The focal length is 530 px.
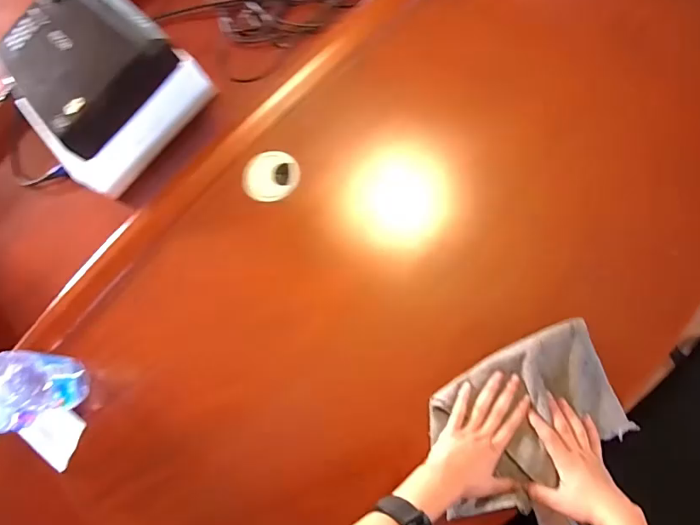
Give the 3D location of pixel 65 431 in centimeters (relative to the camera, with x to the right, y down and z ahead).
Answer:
(-37.3, 22.6, 59.7)

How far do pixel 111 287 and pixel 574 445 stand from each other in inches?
23.45

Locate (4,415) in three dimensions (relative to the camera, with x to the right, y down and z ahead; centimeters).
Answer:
(-42.3, 19.2, 52.7)

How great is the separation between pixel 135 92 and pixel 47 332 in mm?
352

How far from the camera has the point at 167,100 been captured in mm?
638

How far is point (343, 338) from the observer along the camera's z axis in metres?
0.587

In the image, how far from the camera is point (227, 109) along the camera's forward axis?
735mm

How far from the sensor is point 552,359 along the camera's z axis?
0.527 m

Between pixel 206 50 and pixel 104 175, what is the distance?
0.248 meters

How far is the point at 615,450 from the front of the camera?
82.7 centimetres

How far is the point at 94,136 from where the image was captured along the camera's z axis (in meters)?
0.577

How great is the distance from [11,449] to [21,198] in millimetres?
416

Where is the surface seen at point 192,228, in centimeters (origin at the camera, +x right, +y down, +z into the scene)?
(-19.8, -4.3, 64.0)

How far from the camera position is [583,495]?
18.23 inches

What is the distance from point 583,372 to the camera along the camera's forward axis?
0.521 m

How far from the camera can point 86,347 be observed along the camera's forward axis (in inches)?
24.60
